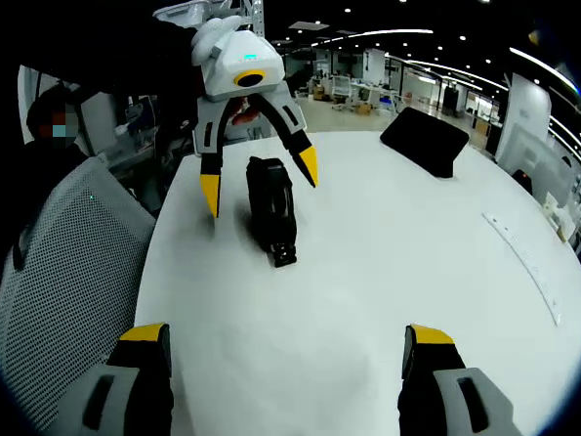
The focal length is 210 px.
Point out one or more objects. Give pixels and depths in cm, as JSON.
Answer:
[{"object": "black tape measure", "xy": [270, 204], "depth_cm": 20.9}]

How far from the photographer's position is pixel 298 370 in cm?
13.6

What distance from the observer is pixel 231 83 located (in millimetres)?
153

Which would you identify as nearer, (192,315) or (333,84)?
(192,315)

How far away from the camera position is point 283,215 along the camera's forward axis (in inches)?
8.26

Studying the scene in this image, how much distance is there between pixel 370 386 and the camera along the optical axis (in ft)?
0.385

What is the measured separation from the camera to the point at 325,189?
0.330 m

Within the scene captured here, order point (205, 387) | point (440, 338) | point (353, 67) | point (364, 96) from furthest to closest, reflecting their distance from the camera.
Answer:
1. point (353, 67)
2. point (364, 96)
3. point (205, 387)
4. point (440, 338)

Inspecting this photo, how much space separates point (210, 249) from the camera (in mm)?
242

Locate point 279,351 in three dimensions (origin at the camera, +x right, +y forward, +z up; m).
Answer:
(-0.009, 0.150, -0.113)

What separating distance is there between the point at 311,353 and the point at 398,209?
0.232 metres

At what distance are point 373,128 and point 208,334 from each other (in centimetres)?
333.4

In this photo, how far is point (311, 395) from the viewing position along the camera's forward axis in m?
0.118

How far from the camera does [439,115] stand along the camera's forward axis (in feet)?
11.462

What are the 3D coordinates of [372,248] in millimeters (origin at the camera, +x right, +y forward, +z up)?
(97, 230, -36)

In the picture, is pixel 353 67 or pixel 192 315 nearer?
pixel 192 315

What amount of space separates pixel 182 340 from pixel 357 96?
4.618 metres

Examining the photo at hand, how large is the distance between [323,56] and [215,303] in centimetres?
588.2
